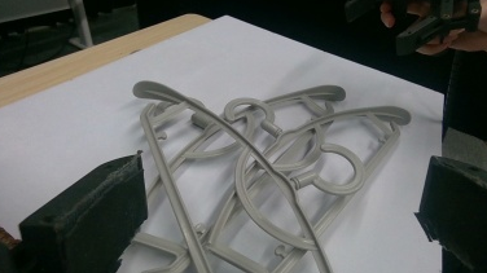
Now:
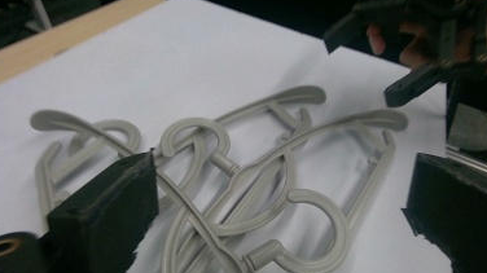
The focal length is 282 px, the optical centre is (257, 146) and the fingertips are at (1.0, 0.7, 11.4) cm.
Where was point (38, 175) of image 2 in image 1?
[143, 121]
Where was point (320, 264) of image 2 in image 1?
[346, 187]
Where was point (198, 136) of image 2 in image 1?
[249, 112]
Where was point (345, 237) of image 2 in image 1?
[364, 173]
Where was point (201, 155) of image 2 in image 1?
[252, 125]
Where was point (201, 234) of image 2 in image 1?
[261, 165]
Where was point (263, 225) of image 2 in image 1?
[303, 168]
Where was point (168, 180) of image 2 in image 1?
[234, 133]
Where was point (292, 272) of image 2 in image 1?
[326, 191]
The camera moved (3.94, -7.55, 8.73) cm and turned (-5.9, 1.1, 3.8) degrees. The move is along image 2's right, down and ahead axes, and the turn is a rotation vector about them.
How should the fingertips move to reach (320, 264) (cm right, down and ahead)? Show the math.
Match in image 1: (346, 187)
Lens distortion: small
With the camera's turn undone = (346, 187) rotated by (5.9, -1.1, -3.8) degrees = (341, 152)
Disparity in y = 152 − 264 = -112 px
Pixels from centre = 152 − 146 = 6 px
Depth = (focal length × move down − pixels from centre × move ahead) ÷ disparity = (282 × (-7.55) − 6 × 8.73) ÷ (-112) = (-2129.1 − 52.38) ÷ (-112) = -2181.48 ÷ (-112) = 19.5 cm
Right of the camera = (x − centre x) × depth ÷ focal length = (320 − 257) × 19.5 ÷ 282 = 4.4 cm
Down from the camera = (y − centre y) × depth ÷ focal length = (264 − 146) × 19.5 ÷ 282 = 8.2 cm
From the fingertips = (right, down, depth) − fingertips = (4.4, 8.2, 19.5) − (1.0, 0.7, 11.4) = (3.4, 7.5, 8.1) cm
Between the fingers? no
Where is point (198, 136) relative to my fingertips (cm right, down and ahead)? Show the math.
Match in image 1: (249, 112)
Lens distortion: small
With the camera's turn undone = (249, 112) rotated by (5.9, -1.1, -3.8) degrees = (240, 83)
Disparity in y = 83 − 136 = -53 px
Pixels from centre = 83 − 146 = -63 px
Depth = (focal length × move down − pixels from centre × move ahead) ÷ disparity = (282 × (-7.55) − (-63) × 8.73) ÷ (-53) = (-2129.1 − (-549.99)) ÷ (-53) = -1579.11 ÷ (-53) = 29.8 cm
Right of the camera = (x − centre x) × depth ÷ focal length = (198 − 257) × 29.8 ÷ 282 = -6.2 cm
Down from the camera = (y − centre y) × depth ÷ focal length = (136 − 146) × 29.8 ÷ 282 = -1.1 cm
From the fingertips = (right, down, depth) − fingertips = (-6.2, -1.1, 29.8) − (1.0, 0.7, 11.4) = (-7.2, -1.8, 18.4) cm
Between the fingers? no
